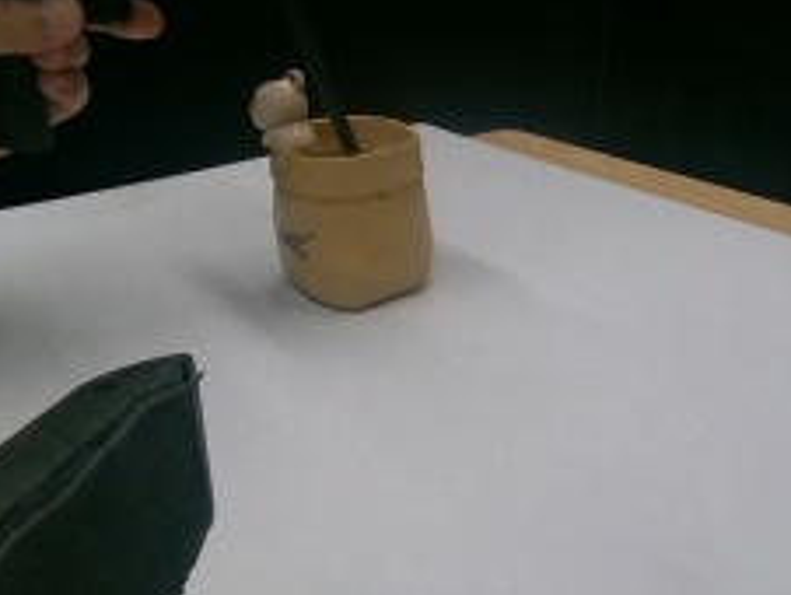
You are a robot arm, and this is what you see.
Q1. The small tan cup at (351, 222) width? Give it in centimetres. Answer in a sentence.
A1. Edge to edge, the small tan cup at (351, 222) spans 7.3cm.

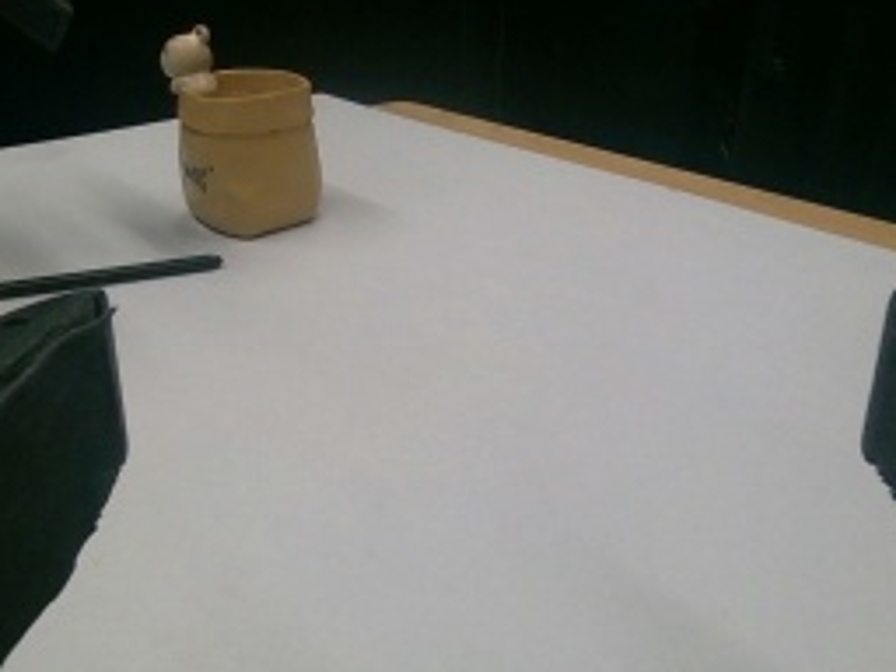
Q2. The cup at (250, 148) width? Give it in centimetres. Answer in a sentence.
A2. Edge to edge, the cup at (250, 148) spans 7.3cm.

